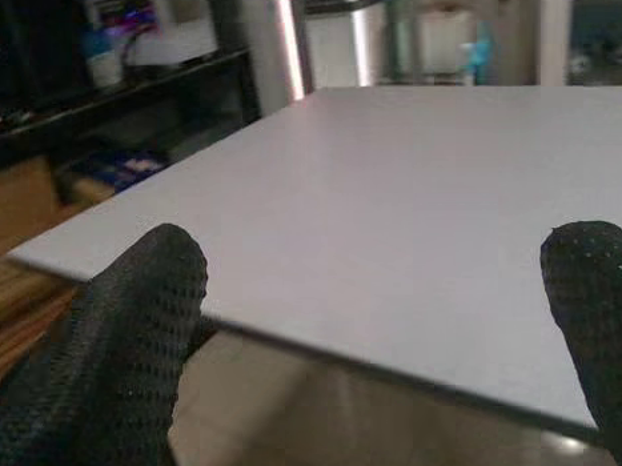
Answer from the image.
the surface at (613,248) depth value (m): 0.081
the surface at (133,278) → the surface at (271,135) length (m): 0.830
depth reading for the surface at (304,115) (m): 0.936
